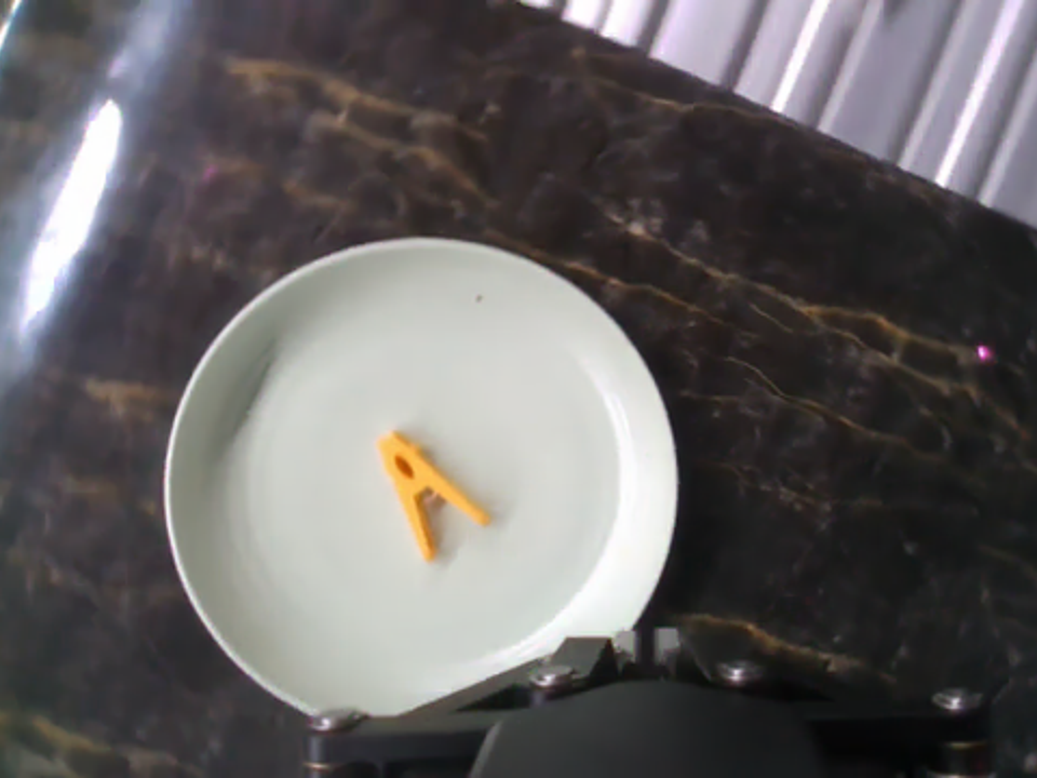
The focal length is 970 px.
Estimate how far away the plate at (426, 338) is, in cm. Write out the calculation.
True size ~ 19.5 cm
Edge pixels: (175, 554), (651, 378)
Size in the image = sqrt((651 - 175)**2 + (554 - 378)**2) = 507 px
Distance = focal length * true size / size in the image = 970 * 19.5 / 507 = 37.3 cm
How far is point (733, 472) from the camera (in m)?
0.426
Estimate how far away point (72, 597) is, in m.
0.401
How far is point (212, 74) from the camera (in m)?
0.403
